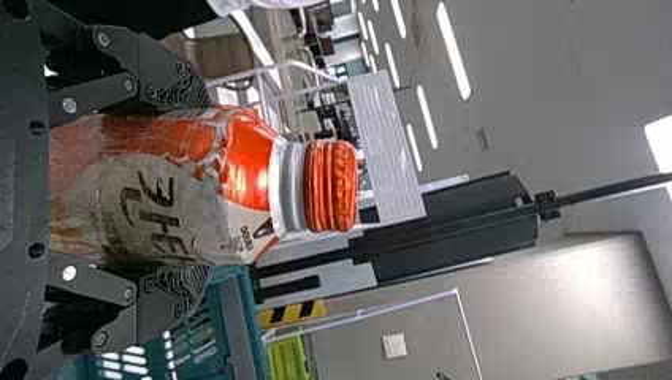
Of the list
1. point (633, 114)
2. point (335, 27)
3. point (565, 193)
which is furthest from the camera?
point (335, 27)

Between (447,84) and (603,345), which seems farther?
(447,84)

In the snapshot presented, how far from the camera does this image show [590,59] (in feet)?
6.809

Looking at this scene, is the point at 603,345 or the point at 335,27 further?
the point at 335,27

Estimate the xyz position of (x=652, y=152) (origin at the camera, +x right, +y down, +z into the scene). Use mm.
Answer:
(1651, -188, 1776)

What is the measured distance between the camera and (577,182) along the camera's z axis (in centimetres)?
243.8

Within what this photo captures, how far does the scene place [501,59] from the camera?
124.25 inches

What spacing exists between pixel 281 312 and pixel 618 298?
1.984m

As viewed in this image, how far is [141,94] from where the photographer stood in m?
0.127

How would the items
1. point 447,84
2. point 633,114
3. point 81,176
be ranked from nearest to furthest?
point 81,176
point 633,114
point 447,84

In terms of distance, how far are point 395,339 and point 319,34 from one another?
29.192ft

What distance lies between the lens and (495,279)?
6.638ft

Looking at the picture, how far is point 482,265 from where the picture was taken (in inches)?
82.33

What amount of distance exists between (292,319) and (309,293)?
18.5cm

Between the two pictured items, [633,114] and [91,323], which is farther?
[633,114]

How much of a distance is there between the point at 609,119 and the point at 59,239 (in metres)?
2.612

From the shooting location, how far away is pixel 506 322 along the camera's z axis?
198.4cm

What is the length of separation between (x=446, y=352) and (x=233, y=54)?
7.237 feet

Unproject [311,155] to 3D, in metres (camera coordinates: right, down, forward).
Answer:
(-0.010, -0.013, 0.142)

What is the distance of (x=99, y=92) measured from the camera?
10.9cm

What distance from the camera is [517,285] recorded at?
2.002m

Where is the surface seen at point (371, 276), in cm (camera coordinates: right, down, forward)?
(22.4, 55.5, 217.1)

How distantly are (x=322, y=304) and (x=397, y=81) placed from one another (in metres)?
5.991
